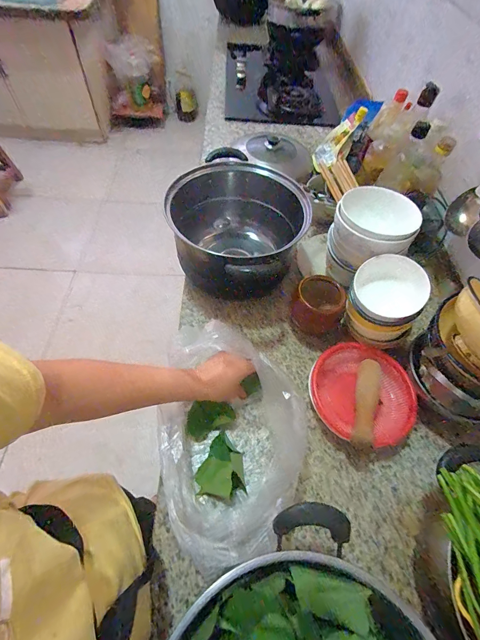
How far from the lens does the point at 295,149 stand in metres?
1.060

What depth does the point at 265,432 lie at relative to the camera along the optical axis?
0.533 meters

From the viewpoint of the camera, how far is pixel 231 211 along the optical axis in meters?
0.753

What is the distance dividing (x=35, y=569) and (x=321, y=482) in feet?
1.317

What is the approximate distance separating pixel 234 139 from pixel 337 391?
891 millimetres

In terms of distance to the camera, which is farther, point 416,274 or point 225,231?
point 225,231

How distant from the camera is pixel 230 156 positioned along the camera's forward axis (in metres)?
0.692

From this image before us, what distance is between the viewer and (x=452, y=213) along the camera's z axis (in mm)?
645

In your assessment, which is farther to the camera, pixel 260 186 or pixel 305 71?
pixel 305 71

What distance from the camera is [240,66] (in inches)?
51.92

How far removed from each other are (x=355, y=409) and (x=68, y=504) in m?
0.455

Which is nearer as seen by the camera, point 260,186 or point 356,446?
point 356,446

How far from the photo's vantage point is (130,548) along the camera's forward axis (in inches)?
14.39

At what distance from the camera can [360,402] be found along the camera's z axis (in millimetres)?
553

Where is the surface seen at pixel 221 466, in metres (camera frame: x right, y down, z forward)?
(-0.029, 0.227, 0.480)

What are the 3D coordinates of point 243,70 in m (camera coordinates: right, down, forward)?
(0.015, -1.073, 1.332)

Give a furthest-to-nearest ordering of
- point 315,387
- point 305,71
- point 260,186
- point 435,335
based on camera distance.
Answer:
1. point 305,71
2. point 260,186
3. point 315,387
4. point 435,335

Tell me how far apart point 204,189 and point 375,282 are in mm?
418

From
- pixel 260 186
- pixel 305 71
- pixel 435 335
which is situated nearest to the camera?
pixel 435 335

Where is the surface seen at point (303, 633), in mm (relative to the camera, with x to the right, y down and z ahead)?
(71, 350, 345)

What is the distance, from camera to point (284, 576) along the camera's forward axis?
14.40 inches

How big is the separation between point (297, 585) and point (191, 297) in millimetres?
511

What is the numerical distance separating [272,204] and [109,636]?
766 millimetres
